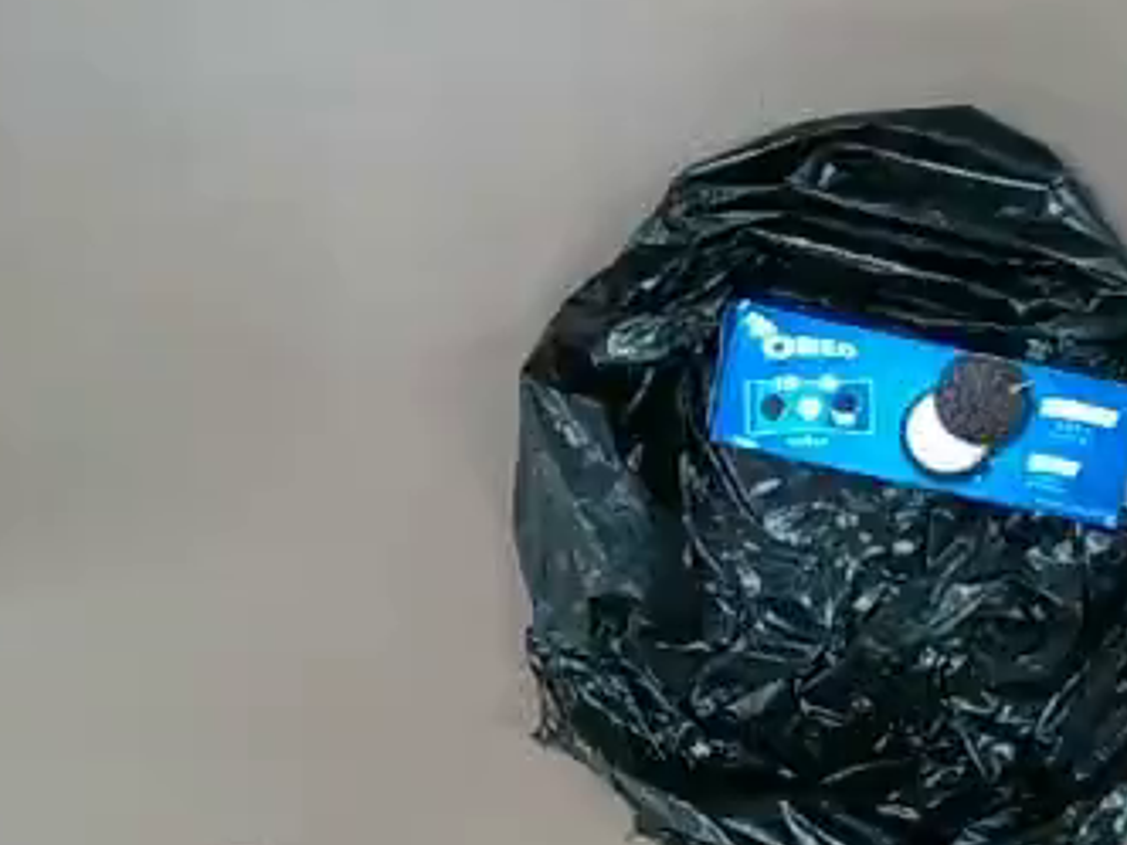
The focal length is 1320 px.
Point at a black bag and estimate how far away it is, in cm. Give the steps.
Position in the image: (877, 704)
Endpoints: (634, 809), (1126, 256)
Size in pixels = sqrt((1126 - 634)^2 + (809 - 256)^2) = 740 px
Physical size ≈ 32.8 cm
Depth = focal length * physical size / size in pixels = 1320 * 32.8 / 740 = 58.5 cm
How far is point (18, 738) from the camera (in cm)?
68.1
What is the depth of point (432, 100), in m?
0.59
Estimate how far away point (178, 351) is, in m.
0.62
